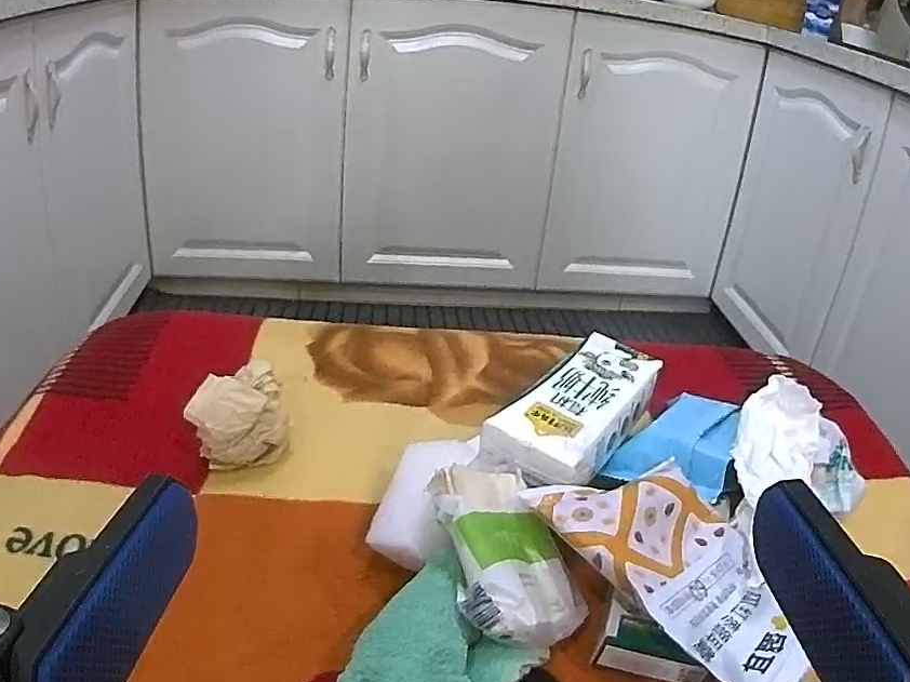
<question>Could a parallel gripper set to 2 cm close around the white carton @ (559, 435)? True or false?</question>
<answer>False.</answer>
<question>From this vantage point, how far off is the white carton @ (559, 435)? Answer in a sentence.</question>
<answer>In camera coordinates, the white carton @ (559, 435) has a depth of 29.9 cm.</answer>
